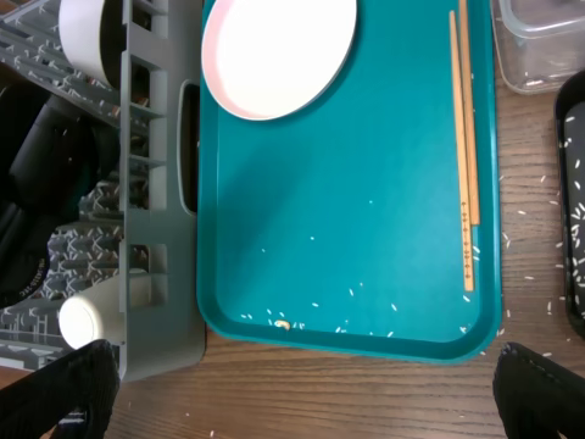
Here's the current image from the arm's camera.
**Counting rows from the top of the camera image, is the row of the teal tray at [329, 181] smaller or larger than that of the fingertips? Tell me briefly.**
The row number is smaller for the teal tray at [329, 181].

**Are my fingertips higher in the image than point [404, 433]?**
Yes.

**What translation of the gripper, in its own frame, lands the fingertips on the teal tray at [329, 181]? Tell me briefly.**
You'd move 2.3cm right, 5.7cm down and 29.5cm forward.

